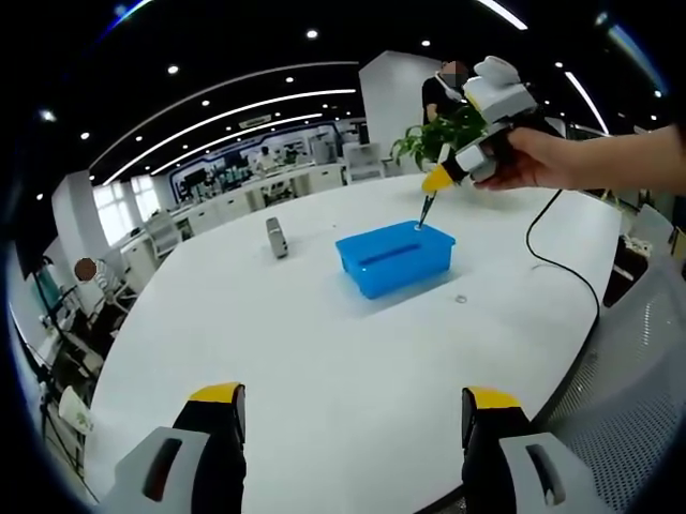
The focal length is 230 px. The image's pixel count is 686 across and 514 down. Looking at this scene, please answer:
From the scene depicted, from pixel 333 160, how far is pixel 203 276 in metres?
3.143

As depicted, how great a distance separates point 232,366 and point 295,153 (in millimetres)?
5431

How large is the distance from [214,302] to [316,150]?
10.745 ft

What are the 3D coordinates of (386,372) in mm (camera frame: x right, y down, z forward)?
(32, 98, 220)

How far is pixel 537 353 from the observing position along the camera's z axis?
7.42 inches

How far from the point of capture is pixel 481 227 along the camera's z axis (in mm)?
481

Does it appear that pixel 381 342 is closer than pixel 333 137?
Yes

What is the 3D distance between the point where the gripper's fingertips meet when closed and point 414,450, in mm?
102

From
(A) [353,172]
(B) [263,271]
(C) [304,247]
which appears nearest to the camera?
(B) [263,271]

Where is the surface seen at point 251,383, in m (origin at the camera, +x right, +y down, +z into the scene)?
(-0.122, 0.123, 0.223)

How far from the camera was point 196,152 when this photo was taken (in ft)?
12.519

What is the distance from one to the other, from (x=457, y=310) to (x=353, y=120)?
5715 mm

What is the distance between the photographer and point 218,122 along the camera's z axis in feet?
11.771

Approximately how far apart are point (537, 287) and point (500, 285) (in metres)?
0.072

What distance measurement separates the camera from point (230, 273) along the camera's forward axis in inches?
18.50

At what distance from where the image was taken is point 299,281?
1.301ft

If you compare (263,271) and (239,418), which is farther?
(263,271)

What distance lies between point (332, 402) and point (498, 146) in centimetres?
31.2

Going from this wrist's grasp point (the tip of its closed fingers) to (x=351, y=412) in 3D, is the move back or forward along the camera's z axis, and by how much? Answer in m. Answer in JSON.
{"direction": "forward", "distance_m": 0.071}

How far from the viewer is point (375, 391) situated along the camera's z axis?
0.203m

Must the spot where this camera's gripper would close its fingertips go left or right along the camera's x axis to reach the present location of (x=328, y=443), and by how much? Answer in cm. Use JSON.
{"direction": "left", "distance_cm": 2.8}

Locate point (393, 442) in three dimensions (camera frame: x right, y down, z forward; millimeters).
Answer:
(33, 141, 155)

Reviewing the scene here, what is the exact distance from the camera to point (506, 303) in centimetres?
26.6

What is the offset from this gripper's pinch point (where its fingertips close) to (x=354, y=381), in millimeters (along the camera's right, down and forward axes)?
(-5, 48, 100)

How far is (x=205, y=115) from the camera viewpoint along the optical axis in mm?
2839

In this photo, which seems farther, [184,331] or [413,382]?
[184,331]

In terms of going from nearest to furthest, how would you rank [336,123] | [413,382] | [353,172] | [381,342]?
1. [413,382]
2. [381,342]
3. [353,172]
4. [336,123]
